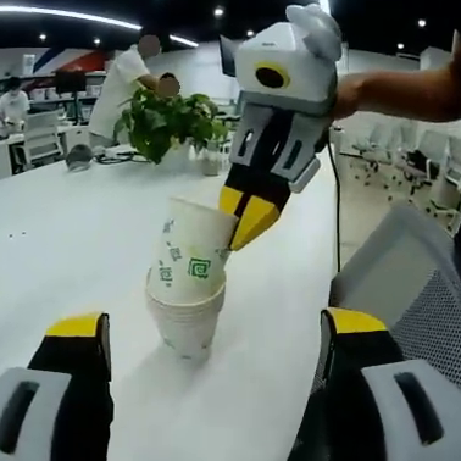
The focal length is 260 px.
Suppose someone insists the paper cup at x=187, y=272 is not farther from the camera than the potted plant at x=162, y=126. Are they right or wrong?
right

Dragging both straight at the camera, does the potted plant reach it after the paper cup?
yes

